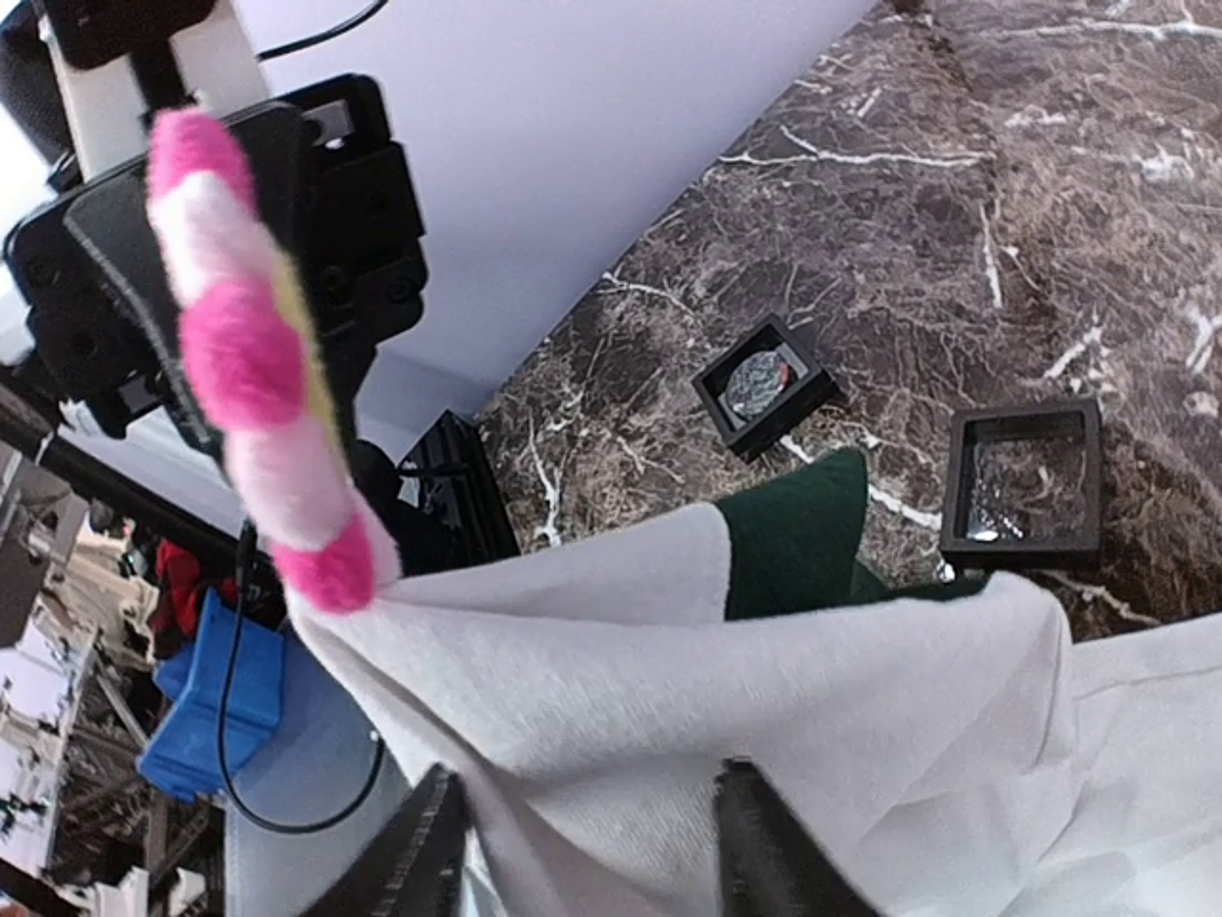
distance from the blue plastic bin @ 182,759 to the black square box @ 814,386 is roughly 29in
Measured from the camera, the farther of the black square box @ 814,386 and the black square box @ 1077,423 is the black square box @ 814,386.
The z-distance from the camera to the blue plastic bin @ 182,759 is 23in.
